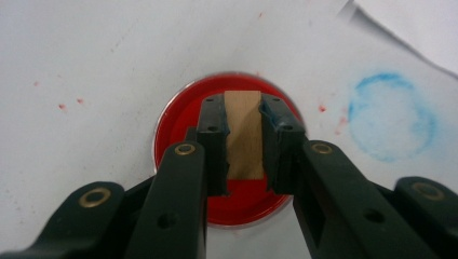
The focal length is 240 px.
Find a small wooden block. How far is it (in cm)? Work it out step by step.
Location: (242, 100)
Edges: (242, 90), (245, 178)
Apparent span = sqrt((245 - 242)^2 + (178 - 90)^2) = 88 px
Actual span: about 3.7 cm
Depth = focal length * actual span / apparent span = 240 * 3.7 / 88 = 10.1 cm
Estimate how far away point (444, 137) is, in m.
0.125
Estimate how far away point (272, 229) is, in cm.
12.5
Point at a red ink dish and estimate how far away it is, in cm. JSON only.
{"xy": [252, 203], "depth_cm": 11.4}
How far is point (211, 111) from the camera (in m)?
0.093
